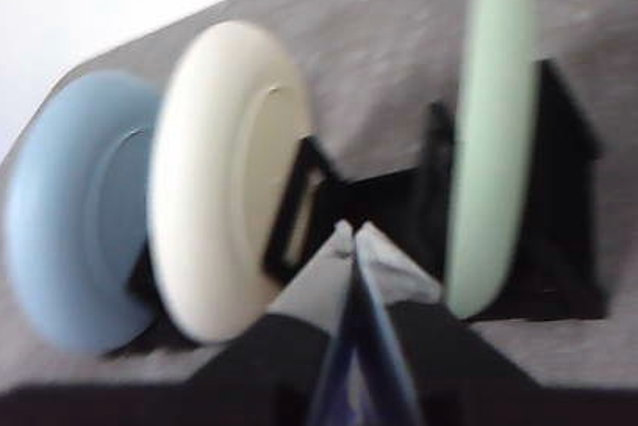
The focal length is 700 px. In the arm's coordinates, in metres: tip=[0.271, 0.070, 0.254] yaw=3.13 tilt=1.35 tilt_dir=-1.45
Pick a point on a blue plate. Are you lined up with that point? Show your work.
Blue plate: pixel (74, 215)
Going straight down, the gripper lands: below the picture
Gap right in the picture: about -0.264 m
Gap up in the picture: about 0.231 m
Picture right, in the arm's axes = (cos(yaw), sin(yaw)) = (cos(3.13), sin(3.13)) = (-1.000, 0.012)
Picture up, in the arm's axes = (-sin(yaw), cos(yaw)) = (-0.012, -1.000)
Move = gap right * picture right + gap up * picture up = -0.264 * (-1.000, 0.012) + 0.231 * (-0.012, -1.000) = (0.261, -0.234) m
New position = tip + move = (0.271, 0.070) + (0.261, -0.234) = (0.532, -0.164) m
Distance to move = sqrt(0.261^2 + (-0.234)^2) = 0.351 m
Lined up (within 0.02 m)? 0.351 >= 0.02, so no
